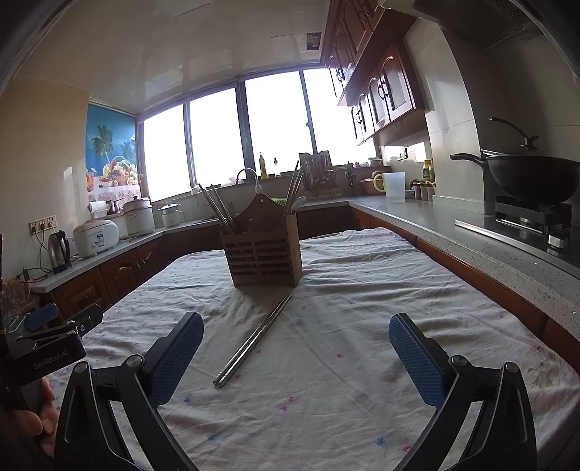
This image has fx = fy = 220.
Operator: What distance separates the wooden utensil holder at pixel 260,257 from the thin metal utensil at pixel 276,311 in millimetres?
Robot: 119
Operator: how wide is the wooden utensil holder, more than 70 mm? (Y/N)
Robot: Y
Operator: The wooden utensil holder and the thin metal utensil at pixel 276,311: which one is nearer to the camera?
Robot: thin metal utensil
